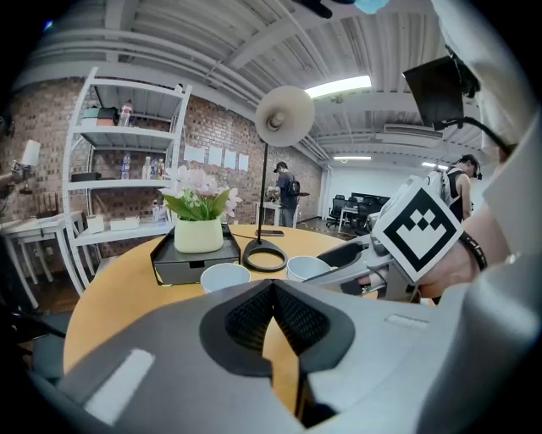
- please estimate depth for the spot at pixel (349, 182)
Reply in plain English.
- Depth: 14 ft.
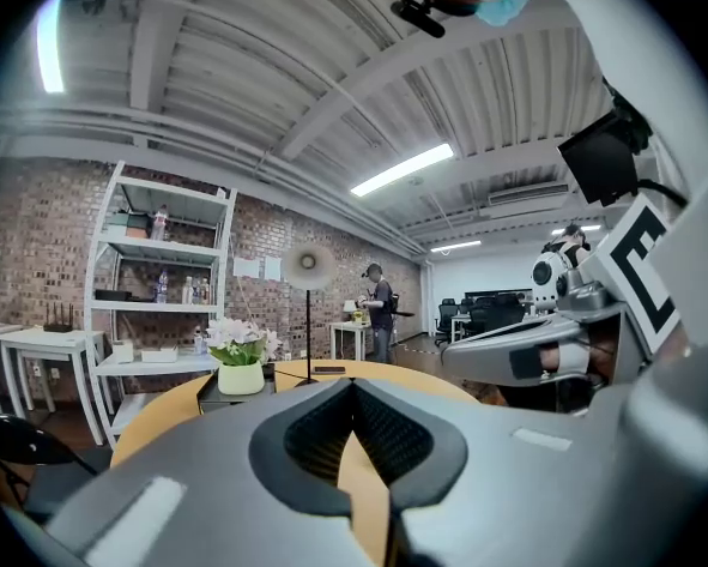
- please estimate depth for the spot at pixel (285, 290)
Reply in plain English.
- Depth: 7 ft.
